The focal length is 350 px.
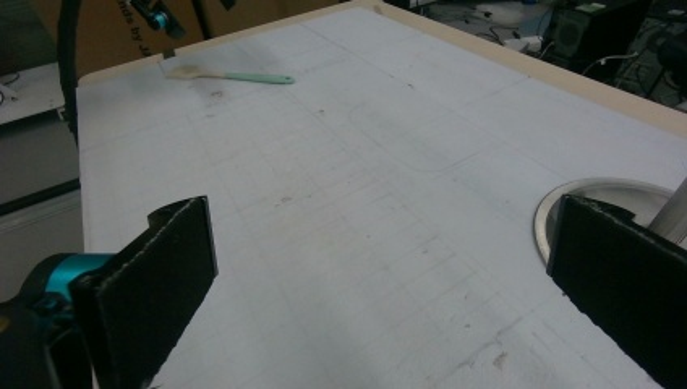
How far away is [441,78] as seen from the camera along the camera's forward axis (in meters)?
0.45

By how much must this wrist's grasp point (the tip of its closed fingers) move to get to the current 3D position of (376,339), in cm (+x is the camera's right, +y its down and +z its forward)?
(1.1, 8.3, 10.3)

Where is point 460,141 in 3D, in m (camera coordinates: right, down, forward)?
(0.116, -0.052, 0.350)

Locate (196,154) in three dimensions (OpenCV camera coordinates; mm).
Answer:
(-155, -41, 371)

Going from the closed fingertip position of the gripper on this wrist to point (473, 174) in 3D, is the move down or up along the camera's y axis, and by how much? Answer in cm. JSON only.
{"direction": "up", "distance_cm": 2.4}

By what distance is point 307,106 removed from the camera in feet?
1.39

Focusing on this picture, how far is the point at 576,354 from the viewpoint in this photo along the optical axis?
0.656ft

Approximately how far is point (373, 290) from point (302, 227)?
0.08 metres

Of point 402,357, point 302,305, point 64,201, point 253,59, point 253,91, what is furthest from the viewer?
point 64,201

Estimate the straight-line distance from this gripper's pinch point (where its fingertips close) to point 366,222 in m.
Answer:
0.17

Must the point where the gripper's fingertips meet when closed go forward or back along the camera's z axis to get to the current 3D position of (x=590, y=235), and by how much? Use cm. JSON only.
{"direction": "back", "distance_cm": 3.7}

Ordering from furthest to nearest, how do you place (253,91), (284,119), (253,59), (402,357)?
(253,59) > (253,91) > (284,119) > (402,357)

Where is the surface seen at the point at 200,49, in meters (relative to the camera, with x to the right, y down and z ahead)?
(-0.243, -0.243, 0.591)

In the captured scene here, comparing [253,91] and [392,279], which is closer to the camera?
[392,279]

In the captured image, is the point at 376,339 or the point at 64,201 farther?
the point at 64,201

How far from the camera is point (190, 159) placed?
365 mm

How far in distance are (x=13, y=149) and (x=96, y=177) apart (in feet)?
5.65

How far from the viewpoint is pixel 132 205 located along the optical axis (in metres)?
0.32

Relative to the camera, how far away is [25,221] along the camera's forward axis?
1.22 meters

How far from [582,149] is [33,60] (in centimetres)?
284.8

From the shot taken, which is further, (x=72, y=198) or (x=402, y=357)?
(x=72, y=198)

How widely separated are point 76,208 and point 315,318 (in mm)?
1391

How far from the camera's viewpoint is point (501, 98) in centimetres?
40.1

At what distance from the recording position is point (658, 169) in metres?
0.30

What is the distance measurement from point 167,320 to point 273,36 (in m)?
0.61

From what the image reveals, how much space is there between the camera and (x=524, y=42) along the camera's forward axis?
5.754ft

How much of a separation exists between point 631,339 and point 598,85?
0.45 m
